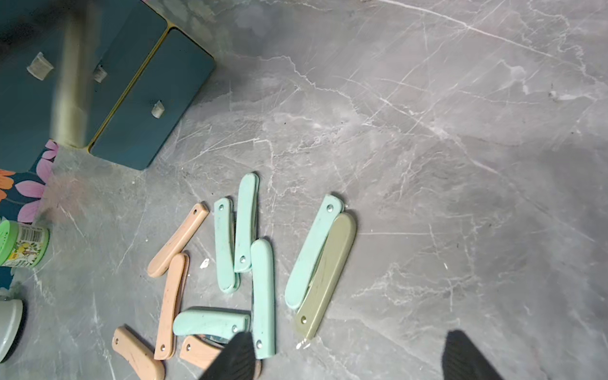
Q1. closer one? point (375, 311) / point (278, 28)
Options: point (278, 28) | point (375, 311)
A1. point (375, 311)

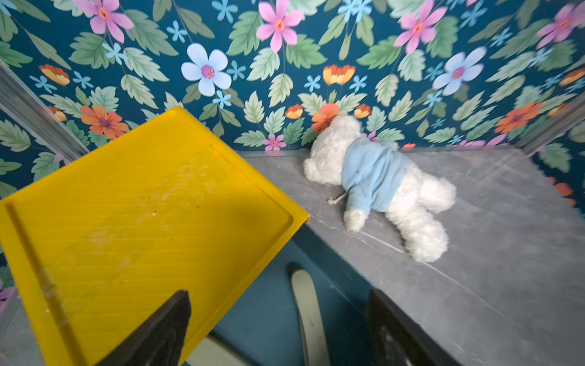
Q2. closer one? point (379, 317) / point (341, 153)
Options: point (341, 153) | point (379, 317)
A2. point (379, 317)

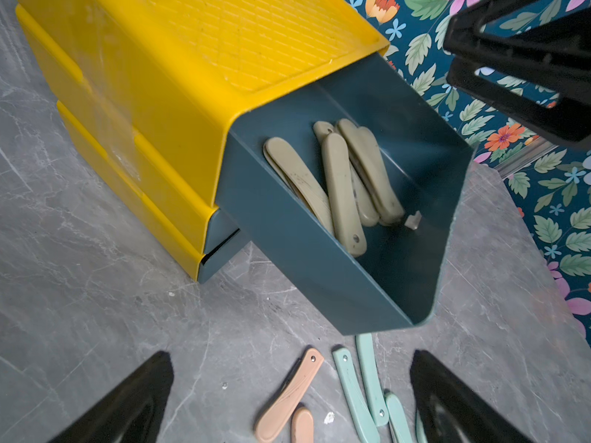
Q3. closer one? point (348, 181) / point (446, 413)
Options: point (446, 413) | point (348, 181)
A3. point (446, 413)

